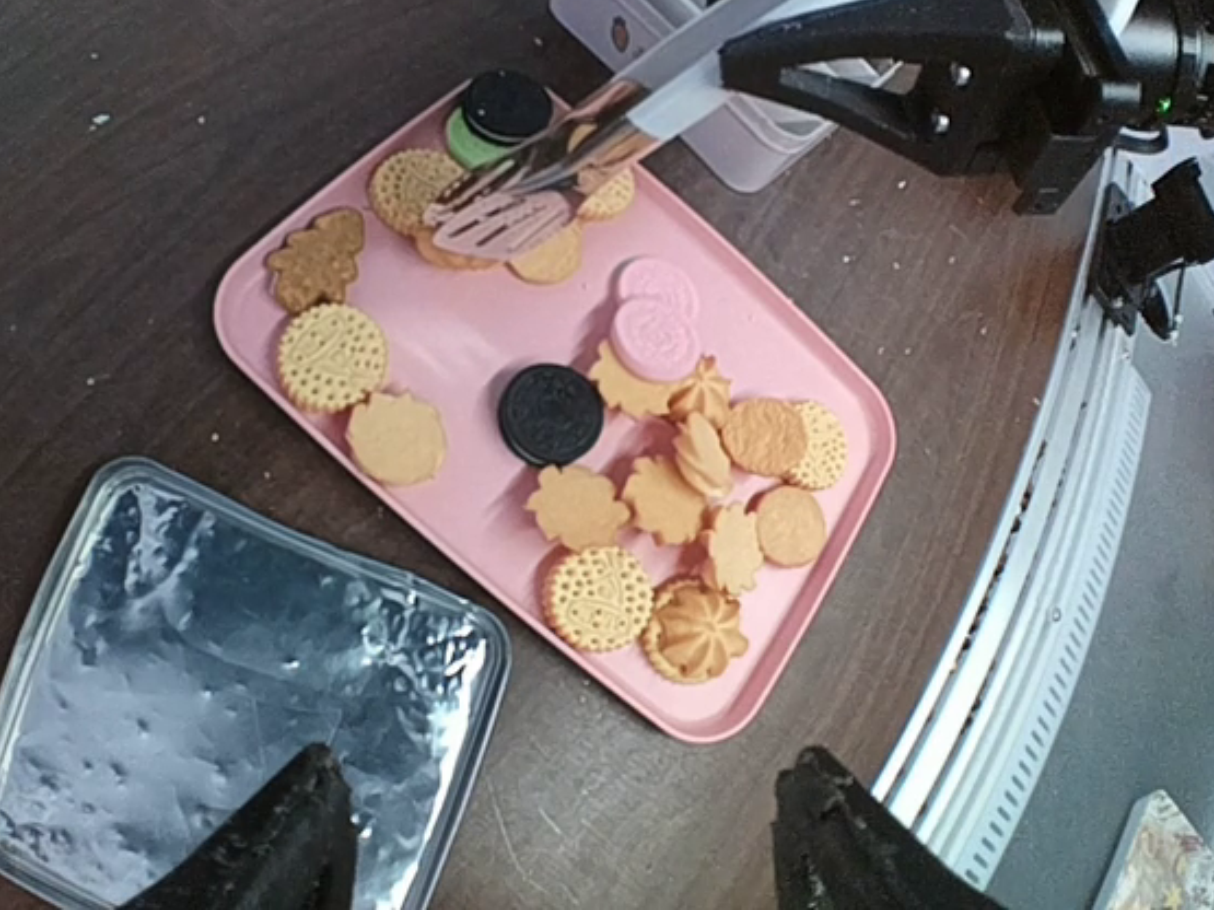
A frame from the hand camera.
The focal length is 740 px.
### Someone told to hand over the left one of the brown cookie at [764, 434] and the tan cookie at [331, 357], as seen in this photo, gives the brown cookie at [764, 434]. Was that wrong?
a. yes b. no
a.

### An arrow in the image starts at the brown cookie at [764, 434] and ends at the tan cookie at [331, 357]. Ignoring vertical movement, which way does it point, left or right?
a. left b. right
a.

